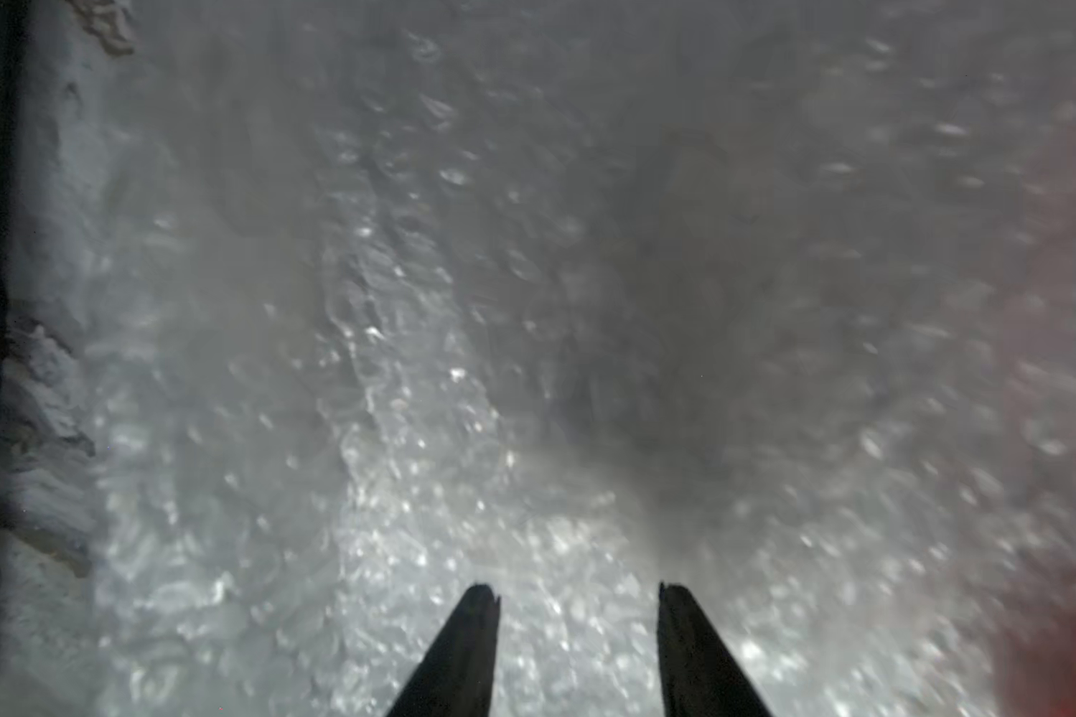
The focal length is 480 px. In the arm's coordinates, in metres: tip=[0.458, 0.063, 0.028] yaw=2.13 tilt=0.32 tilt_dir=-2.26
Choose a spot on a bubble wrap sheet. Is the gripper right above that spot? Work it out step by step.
Bubble wrap sheet: pixel (750, 272)
Where the gripper would land: (588, 571)
Error right in the image ≈ 0.033 m
Error up in the image ≈ 0.063 m
Image right, in the arm's axes = (cos(yaw), sin(yaw)) = (cos(2.13), sin(2.13)) = (-0.531, 0.848)
Image up, in the arm's axes = (-sin(yaw), cos(yaw)) = (-0.848, -0.531)
Move = error right · image right + error up · image up = 0.033 · (-0.531, 0.848) + 0.063 · (-0.848, -0.531) = (-0.071, -0.005) m
New position = tip + move = (0.458, 0.063) + (-0.071, -0.005) = (0.387, 0.058) m
Length of the move = √((-0.071)² + (-0.005)²) = 0.071 m
Lined up (within 0.02 m)? 0.071 ≥ 0.02, so no
